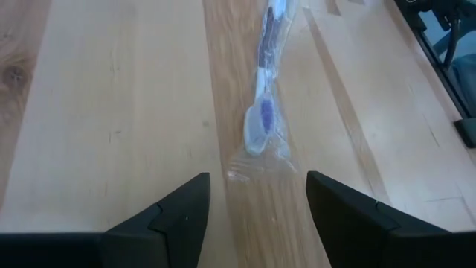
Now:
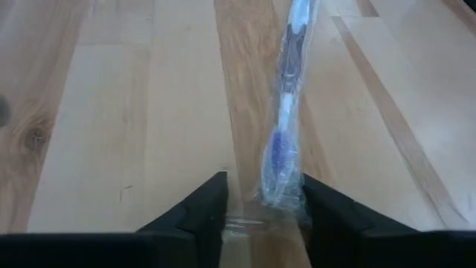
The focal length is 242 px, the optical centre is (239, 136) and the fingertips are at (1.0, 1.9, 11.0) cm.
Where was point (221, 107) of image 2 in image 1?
[204, 73]
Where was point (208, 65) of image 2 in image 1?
[194, 33]
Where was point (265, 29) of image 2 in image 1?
[245, 8]
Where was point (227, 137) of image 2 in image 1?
[208, 98]
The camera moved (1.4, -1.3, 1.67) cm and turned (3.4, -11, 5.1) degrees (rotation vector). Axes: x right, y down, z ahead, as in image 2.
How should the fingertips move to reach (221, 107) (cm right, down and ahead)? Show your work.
In image 1: (204, 73)
Lens distortion: small
Without the rotation = (204, 73) rotated by (-3.4, 11, -5.1) degrees = (246, 90)
Parallax in x = 246 - 221 = 25 px
Pixels from centre = 246 - 239 = 7 px
Depth = (focal length · move right - pixels from centre · move ahead) / parallax = (242 · 1.4 - 7 · 1.67) / 25 = (338.8 - 11.69) / 25 = 327.11 / 25 = 13.1 cm
Right of the camera = (x - centre x) · depth / focal length = (221 - 239) · 13.1 / 242 = -1.0 cm
Down from the camera = (y - centre y) · depth / focal length = (107 - 136) · 13.1 / 242 = -1.6 cm
Offset = (right, down, depth) - fingertips = (-1.0, -1.6, 13.1) - (1.0, 1.9, 11.0) = (-2.0, -3.5, 2.1) cm
Between the fingers? no
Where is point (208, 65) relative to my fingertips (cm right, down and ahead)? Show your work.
In image 1: (194, 33)
Lens distortion: small
Without the rotation = (194, 33) rotated by (-3.4, 11, -5.1) degrees = (233, 54)
Parallax in x = 233 - 208 = 25 px
Pixels from centre = 233 - 239 = -6 px
Depth = (focal length · move right - pixels from centre · move ahead) / parallax = (242 · 1.4 - (-6) · 1.67) / 25 = (338.8 - (-10.02)) / 25 = 348.82 / 25 = 14.0 cm
Right of the camera = (x - centre x) · depth / focal length = (208 - 239) · 14.0 / 242 = -1.8 cm
Down from the camera = (y - centre y) · depth / focal length = (65 - 136) · 14.0 / 242 = -4.1 cm
Offset = (right, down, depth) - fingertips = (-1.8, -4.1, 14.0) - (1.0, 1.9, 11.0) = (-2.8, -6.0, 3.0) cm
Between the fingers? no
